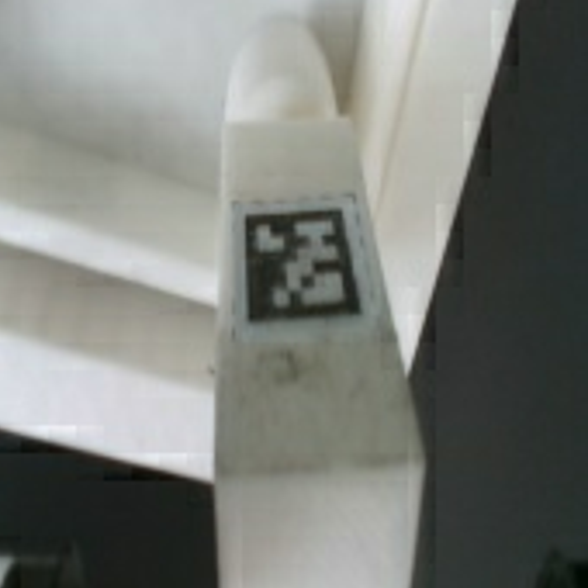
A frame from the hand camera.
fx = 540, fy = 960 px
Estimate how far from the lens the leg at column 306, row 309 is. 9.5 centimetres
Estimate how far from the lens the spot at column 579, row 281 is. 20.1 centimetres
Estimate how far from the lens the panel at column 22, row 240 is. 14.3 centimetres
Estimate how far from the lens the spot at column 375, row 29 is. 14.9 centimetres
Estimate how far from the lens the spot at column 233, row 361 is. 8.8 centimetres
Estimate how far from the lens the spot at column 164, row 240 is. 15.2 centimetres
